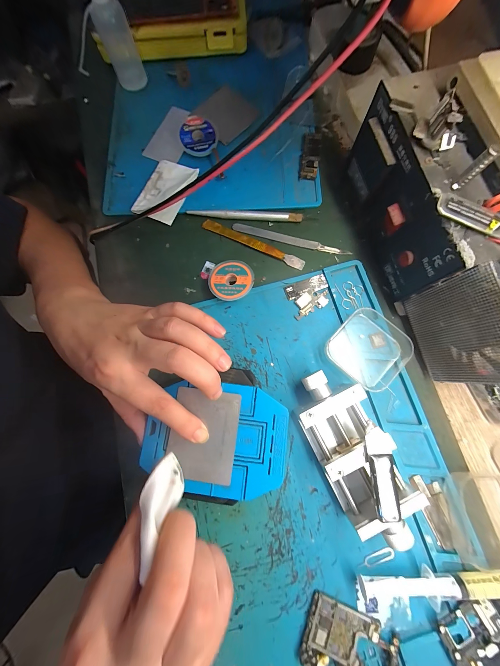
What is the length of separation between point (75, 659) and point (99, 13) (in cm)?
52.4

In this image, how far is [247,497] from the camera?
0.573 feet

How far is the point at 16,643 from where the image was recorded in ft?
2.496

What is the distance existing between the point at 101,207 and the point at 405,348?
0.353 m

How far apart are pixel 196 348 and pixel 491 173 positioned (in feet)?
0.782

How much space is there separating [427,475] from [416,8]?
304mm

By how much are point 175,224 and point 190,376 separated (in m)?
0.186

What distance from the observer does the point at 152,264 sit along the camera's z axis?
0.806ft

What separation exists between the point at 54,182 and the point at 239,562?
150.7 centimetres

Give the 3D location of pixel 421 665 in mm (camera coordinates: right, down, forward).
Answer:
(128, 248, 166)

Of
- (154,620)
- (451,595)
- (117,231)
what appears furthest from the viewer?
(117,231)

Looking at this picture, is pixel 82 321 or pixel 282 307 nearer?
pixel 82 321

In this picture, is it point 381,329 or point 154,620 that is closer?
point 154,620

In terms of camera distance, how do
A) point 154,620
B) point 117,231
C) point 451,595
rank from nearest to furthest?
point 154,620 → point 451,595 → point 117,231

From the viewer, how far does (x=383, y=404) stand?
0.206m

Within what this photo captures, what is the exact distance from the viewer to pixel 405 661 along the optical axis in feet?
0.545

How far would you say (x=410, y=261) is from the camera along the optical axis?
18.4 cm

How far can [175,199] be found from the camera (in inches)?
8.51

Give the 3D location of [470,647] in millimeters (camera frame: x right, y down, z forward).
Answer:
(163, 233, 165)

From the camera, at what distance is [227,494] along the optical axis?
175 millimetres

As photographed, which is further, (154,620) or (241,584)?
(241,584)

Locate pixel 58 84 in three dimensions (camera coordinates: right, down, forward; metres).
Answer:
(-0.507, -0.657, 0.591)

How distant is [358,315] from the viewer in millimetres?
218
